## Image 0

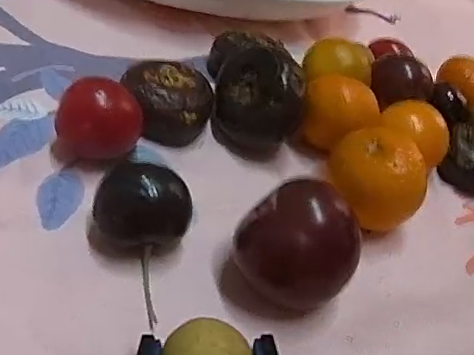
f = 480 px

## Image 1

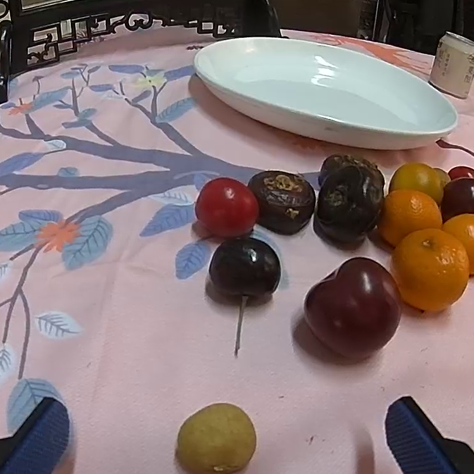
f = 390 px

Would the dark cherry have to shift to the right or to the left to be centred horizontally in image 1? left
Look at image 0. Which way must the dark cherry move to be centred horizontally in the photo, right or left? right
